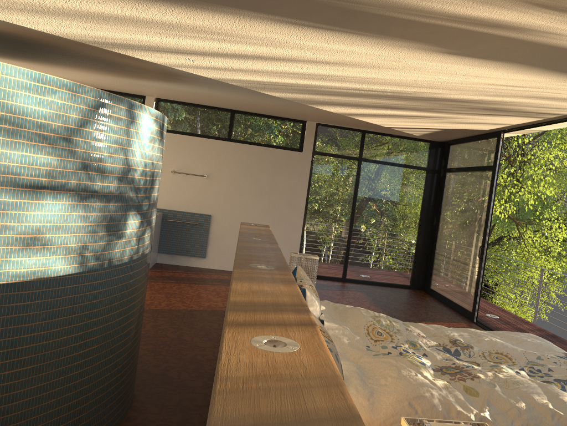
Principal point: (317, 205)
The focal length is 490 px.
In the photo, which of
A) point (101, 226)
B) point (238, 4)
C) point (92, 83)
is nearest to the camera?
point (238, 4)

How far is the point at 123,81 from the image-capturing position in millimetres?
4291

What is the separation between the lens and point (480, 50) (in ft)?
7.22

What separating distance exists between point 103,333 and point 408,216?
20.6ft

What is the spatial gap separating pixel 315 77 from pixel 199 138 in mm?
5048

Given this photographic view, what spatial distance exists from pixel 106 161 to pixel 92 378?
103cm

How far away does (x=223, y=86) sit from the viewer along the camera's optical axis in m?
3.13

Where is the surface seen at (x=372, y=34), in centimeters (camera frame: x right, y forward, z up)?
(22, 193, 67)

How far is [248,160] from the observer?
7573 millimetres

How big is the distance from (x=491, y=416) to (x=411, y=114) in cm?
295

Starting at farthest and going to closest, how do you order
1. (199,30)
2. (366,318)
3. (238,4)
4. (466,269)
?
(466,269), (366,318), (199,30), (238,4)

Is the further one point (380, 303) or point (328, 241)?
point (328, 241)

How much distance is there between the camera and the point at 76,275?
2.15 meters

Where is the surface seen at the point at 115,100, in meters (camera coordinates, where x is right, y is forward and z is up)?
(-0.92, 2.23, 0.48)

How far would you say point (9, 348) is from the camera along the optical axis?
193 centimetres

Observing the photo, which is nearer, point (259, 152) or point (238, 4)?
point (238, 4)

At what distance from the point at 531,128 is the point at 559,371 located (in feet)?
13.6

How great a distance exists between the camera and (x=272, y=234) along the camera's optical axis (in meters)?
4.38

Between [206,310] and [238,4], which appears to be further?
[206,310]

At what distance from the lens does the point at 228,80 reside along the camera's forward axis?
275 centimetres

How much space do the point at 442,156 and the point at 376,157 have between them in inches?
44.1

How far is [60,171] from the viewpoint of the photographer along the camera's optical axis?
201cm

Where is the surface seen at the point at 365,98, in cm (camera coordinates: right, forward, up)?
(34, 349, 76)
